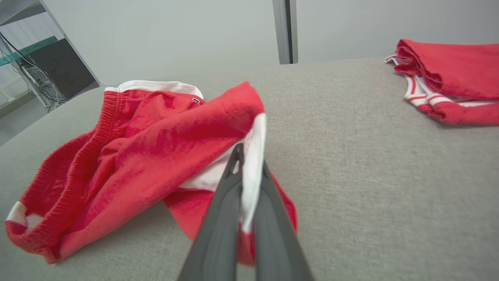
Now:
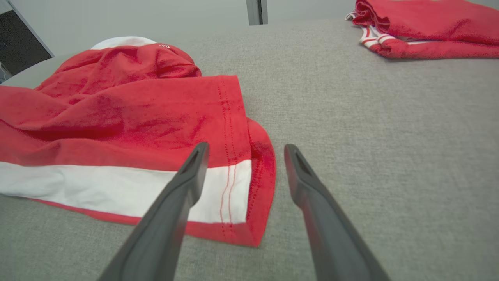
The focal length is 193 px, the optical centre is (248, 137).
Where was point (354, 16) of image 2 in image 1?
[396, 62]
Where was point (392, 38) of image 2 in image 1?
[446, 100]
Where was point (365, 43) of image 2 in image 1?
[412, 100]
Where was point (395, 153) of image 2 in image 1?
[456, 266]
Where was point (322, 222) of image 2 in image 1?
on the gripper
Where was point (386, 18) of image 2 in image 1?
[438, 75]
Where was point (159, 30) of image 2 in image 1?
[192, 61]
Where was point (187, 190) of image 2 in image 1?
on the gripper
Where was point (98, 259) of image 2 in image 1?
out of view
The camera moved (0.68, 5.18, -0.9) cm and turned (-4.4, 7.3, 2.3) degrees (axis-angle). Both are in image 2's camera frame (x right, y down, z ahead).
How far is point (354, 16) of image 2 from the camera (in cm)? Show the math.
In image 1: (396, 62)
Lens distortion: small
Without the rotation = (396, 62) rotated by (4.4, -7.3, -2.3) degrees = (361, 46)
Disparity in y = 46 − 16 = 30 px
Pixels from centre = 46 − 137 = -91 px
Depth = (focal length × move down − pixels from centre × move ahead) / disparity = (193 × 5.18 − (-91) × (-0.9)) / 30 = (999.74 − 81.9) / 30 = 917.84 / 30 = 30.6 cm
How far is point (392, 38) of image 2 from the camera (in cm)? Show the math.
In image 1: (446, 100)
Lens distortion: too large to triangulate
Depth ≈ 20.7 cm
